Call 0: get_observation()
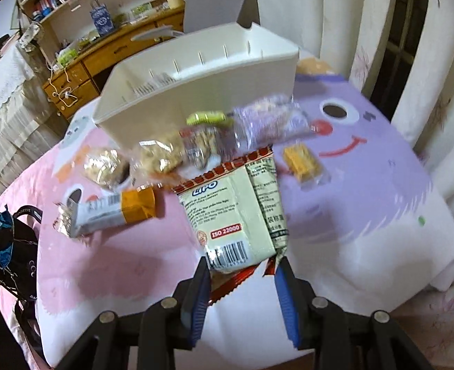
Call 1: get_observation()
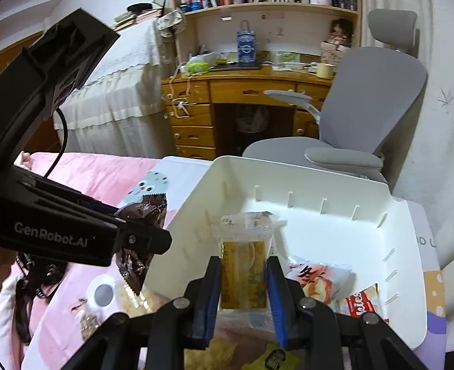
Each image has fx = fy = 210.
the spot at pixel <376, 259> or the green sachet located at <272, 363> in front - the green sachet located at <272, 363>
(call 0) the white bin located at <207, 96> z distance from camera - 275 mm
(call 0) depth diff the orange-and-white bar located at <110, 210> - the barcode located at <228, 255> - 127 mm
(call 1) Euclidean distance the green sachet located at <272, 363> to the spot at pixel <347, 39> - 1582 mm
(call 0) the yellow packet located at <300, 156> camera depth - 231 mm
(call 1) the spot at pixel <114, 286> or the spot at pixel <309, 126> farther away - the spot at pixel <309, 126>
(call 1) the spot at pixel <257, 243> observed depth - 118 mm
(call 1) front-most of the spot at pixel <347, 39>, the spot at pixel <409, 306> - the spot at pixel <409, 306>
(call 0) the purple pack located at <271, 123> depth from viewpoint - 251 mm
